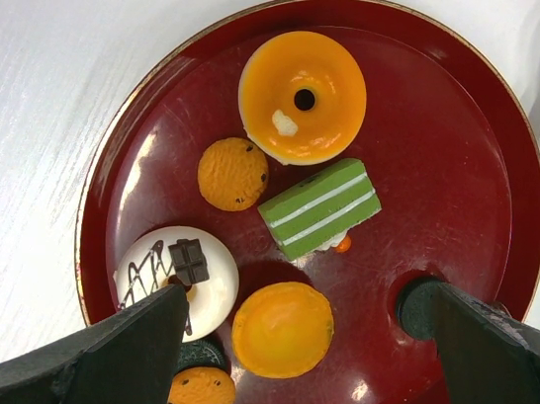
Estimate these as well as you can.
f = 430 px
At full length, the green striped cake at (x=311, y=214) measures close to 6.5 centimeters.
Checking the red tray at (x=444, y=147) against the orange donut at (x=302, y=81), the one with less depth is the orange donut.
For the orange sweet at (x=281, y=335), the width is 6.1 centimeters.
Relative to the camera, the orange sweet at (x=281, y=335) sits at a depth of 25.7 centimeters.
